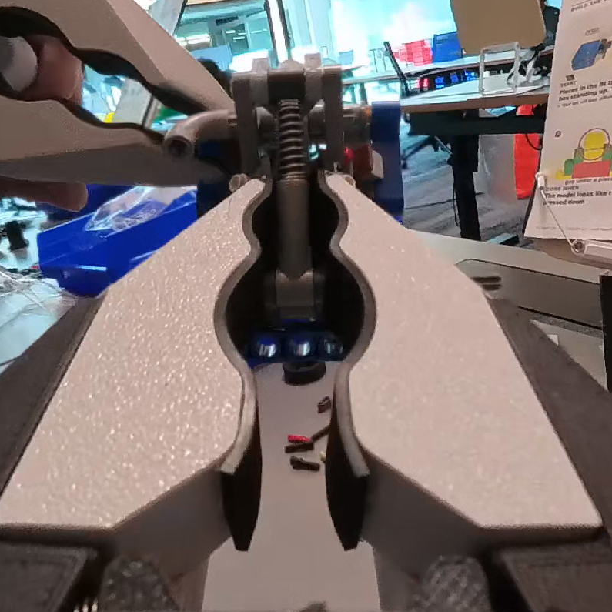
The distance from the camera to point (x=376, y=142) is 14.7 centimeters.
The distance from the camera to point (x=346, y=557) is 41.4 centimeters.
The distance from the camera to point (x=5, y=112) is 16.1 centimeters.
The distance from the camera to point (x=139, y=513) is 6.7 centimeters.
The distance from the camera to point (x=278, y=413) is 58.0 centimeters.
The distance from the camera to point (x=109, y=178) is 16.8 centimeters.
